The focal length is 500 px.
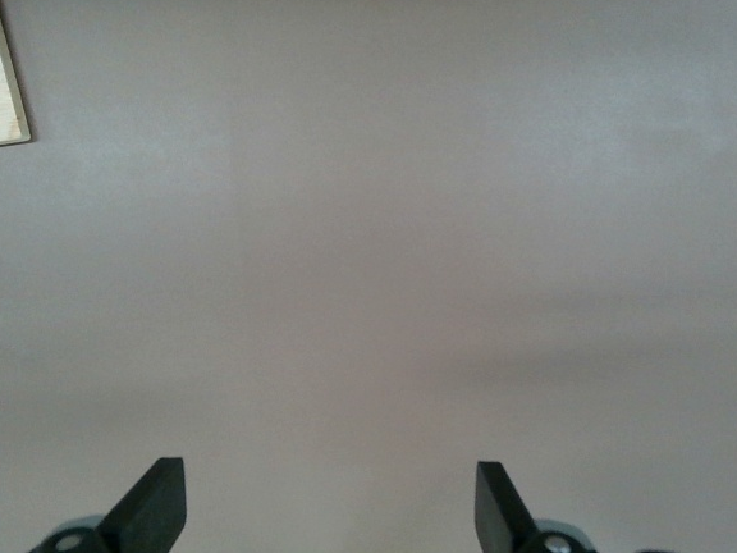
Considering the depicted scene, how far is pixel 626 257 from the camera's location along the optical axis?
597 millimetres

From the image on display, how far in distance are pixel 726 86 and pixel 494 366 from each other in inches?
16.48

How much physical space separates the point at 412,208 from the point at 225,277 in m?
0.235

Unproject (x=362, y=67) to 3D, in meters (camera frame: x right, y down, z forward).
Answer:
(-0.006, -0.232, 0.555)

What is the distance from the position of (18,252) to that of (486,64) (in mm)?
581

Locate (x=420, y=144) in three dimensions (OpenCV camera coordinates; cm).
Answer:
(5.9, -15.1, 57.0)

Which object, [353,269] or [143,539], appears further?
[353,269]

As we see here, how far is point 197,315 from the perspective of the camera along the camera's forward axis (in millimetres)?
593

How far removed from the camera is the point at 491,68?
1.835ft

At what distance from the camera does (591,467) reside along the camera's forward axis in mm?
638

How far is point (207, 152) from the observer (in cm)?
56.4

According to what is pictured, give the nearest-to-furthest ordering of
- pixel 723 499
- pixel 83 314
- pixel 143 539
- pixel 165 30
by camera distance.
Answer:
pixel 143 539 < pixel 165 30 < pixel 83 314 < pixel 723 499

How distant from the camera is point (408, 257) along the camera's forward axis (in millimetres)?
590

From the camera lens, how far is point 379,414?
61.9 cm

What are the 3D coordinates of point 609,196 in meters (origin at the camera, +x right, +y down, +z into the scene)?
(0.285, -0.094, 0.585)

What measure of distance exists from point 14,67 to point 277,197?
31.4 cm

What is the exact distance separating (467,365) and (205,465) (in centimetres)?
35.6

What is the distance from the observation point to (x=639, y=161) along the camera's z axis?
0.580 metres

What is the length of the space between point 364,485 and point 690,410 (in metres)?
0.433

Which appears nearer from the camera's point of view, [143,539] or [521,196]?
[143,539]

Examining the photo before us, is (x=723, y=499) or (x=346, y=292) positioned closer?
(x=346, y=292)

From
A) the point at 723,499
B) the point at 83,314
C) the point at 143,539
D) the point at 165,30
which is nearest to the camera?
the point at 143,539

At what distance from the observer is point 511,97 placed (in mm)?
565
